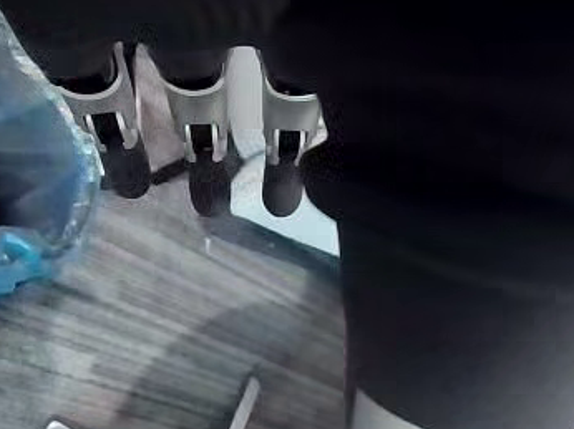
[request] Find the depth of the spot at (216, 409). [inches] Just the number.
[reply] 29.3
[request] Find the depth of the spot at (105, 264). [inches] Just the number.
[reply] 26.9
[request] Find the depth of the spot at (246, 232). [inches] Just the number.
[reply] 33.1
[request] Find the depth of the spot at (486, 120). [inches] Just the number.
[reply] 2.2
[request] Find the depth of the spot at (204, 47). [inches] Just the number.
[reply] 3.1
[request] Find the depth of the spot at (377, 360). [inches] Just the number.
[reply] 2.9
